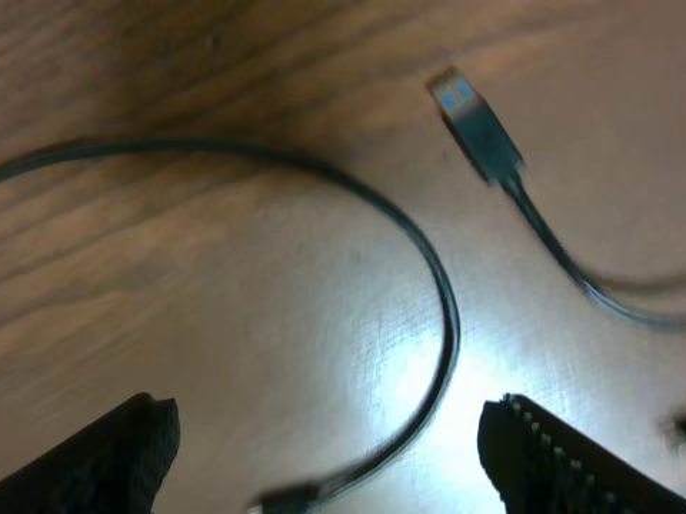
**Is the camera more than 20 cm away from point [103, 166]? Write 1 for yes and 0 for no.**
0

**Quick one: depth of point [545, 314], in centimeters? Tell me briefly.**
The distance between the lens and point [545, 314] is 18.3 cm.

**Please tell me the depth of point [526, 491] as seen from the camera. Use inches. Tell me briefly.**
The camera sees point [526, 491] at a depth of 3.3 in.

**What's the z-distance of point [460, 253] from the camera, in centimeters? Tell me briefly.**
Point [460, 253] is at a depth of 17.7 cm.

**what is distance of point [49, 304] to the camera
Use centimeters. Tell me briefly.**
Looking through the camera, point [49, 304] is about 17.5 cm away.

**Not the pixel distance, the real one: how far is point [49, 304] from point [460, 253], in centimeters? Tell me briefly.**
Point [49, 304] and point [460, 253] are 15.9 cm apart.

